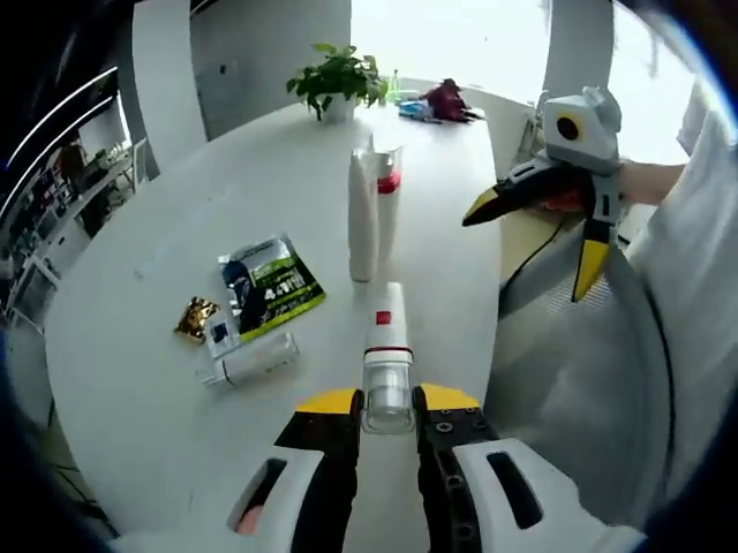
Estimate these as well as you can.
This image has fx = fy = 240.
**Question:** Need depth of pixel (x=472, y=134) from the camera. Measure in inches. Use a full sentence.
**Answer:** From the lens, pixel (x=472, y=134) is about 31.4 in away.

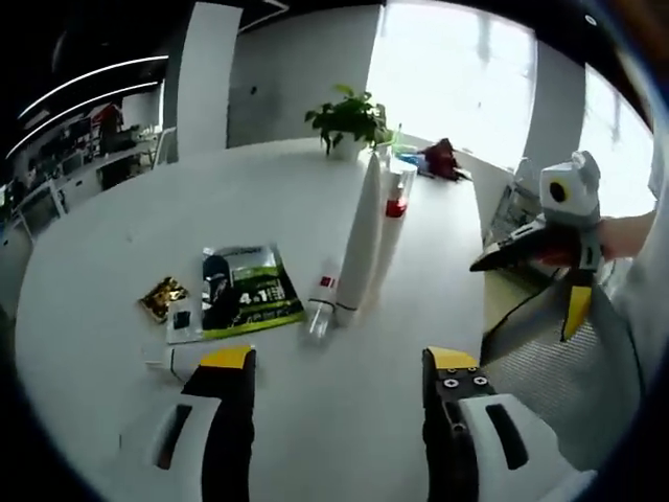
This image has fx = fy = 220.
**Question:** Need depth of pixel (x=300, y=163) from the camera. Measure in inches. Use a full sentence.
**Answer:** From the lens, pixel (x=300, y=163) is about 31.1 in away.

